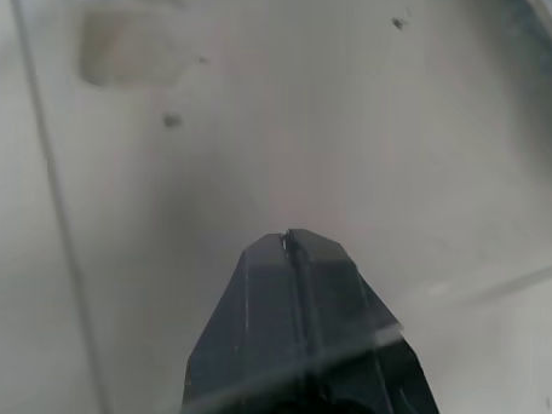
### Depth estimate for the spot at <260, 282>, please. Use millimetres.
72 mm

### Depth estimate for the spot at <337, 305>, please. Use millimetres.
68 mm

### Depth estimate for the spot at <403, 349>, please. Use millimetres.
65 mm

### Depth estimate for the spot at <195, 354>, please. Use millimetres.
64 mm

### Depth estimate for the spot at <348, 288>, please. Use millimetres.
71 mm

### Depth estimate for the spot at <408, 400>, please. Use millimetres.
59 mm

